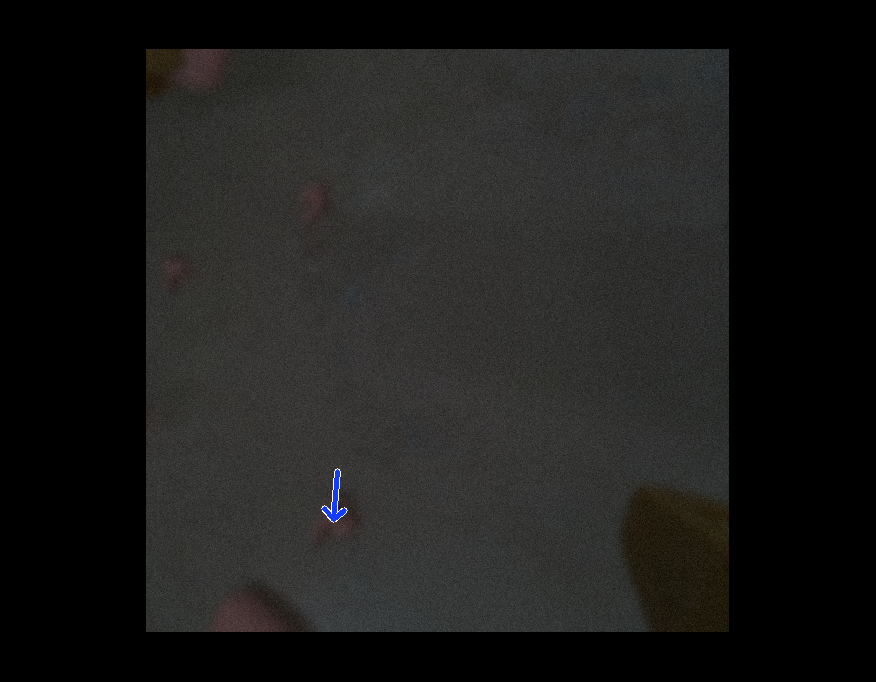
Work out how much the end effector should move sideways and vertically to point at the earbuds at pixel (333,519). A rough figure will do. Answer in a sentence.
To face the earbuds at pixel (333,519) head-on, the hand should translate 21 mm to the left and 148 mm down.
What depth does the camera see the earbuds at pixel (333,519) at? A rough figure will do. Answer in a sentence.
The earbuds at pixel (333,519) appear at a camera distance of 279 mm.
